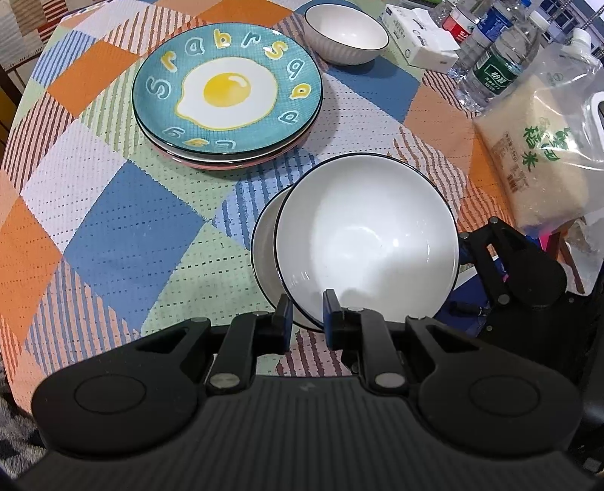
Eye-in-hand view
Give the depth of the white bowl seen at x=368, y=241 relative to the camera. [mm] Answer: 197 millimetres
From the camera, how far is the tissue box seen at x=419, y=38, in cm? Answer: 34.9 centimetres
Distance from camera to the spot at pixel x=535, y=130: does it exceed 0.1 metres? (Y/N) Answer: Y
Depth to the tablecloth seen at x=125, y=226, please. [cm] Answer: 23.4 centimetres
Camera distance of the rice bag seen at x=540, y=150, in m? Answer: 0.253 metres
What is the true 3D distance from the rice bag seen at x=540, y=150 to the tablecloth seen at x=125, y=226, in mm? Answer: 484 millimetres
